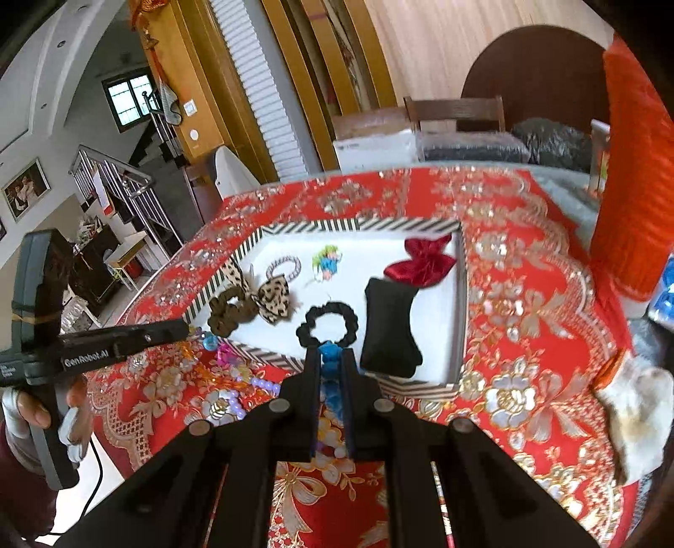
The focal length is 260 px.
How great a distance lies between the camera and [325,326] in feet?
0.911

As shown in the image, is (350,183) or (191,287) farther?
(350,183)

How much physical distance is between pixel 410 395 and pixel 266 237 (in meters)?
0.357

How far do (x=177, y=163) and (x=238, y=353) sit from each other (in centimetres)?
390.2

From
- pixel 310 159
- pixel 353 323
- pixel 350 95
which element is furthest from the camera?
pixel 310 159

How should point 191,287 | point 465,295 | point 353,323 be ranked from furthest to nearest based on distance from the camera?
point 191,287 → point 353,323 → point 465,295

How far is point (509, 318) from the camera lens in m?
0.212

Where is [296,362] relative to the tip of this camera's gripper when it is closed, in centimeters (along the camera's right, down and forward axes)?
(-2.6, 2.7, 8.7)

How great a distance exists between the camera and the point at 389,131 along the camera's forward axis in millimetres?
775

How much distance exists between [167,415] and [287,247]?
1.022ft

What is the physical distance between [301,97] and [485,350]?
1219mm

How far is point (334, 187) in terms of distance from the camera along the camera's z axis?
588 millimetres

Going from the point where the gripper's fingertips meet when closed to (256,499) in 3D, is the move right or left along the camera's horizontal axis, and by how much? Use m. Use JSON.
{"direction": "left", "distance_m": 0.017}

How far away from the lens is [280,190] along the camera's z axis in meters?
0.680

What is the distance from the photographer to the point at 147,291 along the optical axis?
1.645 feet

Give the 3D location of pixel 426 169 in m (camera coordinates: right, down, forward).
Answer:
(0.240, -0.283, 0.535)

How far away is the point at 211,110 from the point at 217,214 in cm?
77.3

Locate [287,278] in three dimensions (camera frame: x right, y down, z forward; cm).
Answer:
(-5.2, -1.3, 35.8)

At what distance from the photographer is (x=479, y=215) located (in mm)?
352

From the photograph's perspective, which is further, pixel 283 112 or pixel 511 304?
pixel 283 112

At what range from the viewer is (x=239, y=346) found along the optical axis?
24.8cm

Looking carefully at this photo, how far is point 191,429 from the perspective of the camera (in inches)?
2.45

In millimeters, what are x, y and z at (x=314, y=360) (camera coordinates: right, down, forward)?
(-5, 31, 109)

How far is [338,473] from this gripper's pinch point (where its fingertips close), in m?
0.112

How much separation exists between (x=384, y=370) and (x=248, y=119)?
4.456 feet

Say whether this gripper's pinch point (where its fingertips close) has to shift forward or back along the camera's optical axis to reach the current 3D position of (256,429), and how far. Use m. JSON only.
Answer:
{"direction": "back", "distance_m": 0.063}

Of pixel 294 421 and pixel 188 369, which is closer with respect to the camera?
pixel 294 421
